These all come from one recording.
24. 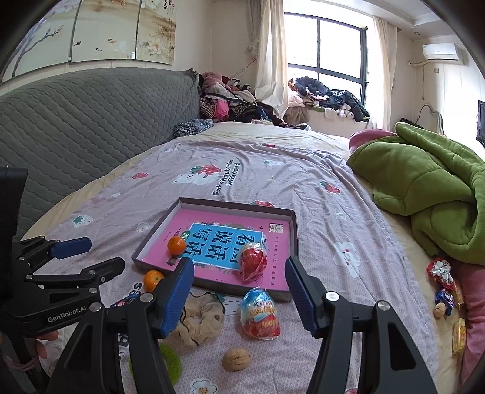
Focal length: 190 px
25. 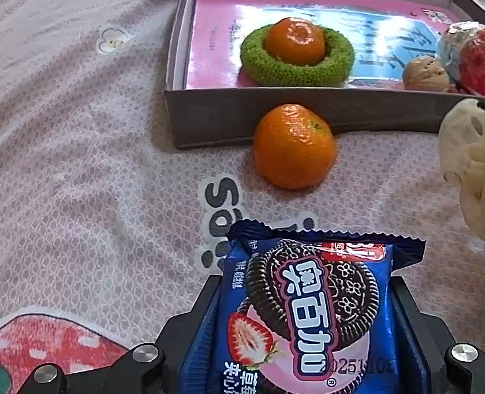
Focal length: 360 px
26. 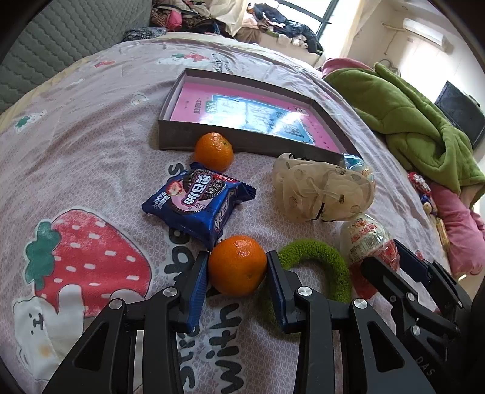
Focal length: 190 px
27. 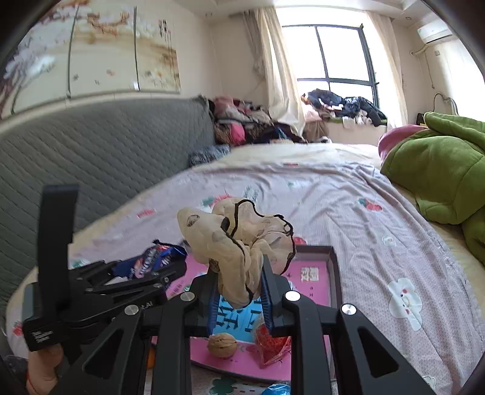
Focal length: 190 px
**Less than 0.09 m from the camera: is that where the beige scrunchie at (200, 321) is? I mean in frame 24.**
No.

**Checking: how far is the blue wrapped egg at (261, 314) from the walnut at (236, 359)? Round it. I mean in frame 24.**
Looks like 0.07 m.

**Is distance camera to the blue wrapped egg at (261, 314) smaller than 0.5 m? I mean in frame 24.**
Yes.

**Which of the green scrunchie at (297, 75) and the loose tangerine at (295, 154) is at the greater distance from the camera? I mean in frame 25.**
The green scrunchie is the farther one.

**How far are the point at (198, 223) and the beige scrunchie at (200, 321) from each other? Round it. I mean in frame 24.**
Close to 0.26 m.

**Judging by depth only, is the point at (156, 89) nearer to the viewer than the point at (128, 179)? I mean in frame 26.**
No.

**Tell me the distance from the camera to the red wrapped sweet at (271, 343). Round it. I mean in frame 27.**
0.15 m or so.

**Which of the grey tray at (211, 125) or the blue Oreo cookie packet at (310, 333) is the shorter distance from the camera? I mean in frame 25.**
It's the blue Oreo cookie packet.

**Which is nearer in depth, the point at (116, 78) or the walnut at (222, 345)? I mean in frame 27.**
The walnut at (222, 345) is closest.

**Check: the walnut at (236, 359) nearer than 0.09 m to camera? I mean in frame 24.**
No.

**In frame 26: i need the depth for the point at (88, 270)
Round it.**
It's 0.09 m away.

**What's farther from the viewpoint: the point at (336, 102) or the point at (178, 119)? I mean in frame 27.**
The point at (336, 102).

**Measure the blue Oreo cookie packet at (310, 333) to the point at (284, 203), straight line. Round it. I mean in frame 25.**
My estimate is 0.08 m.

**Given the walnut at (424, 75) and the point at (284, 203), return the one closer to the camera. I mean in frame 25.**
That would be the point at (284, 203).

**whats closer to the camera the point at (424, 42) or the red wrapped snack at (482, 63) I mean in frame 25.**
the red wrapped snack at (482, 63)

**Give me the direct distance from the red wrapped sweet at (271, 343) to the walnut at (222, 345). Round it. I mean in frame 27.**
About 0.06 m apart.

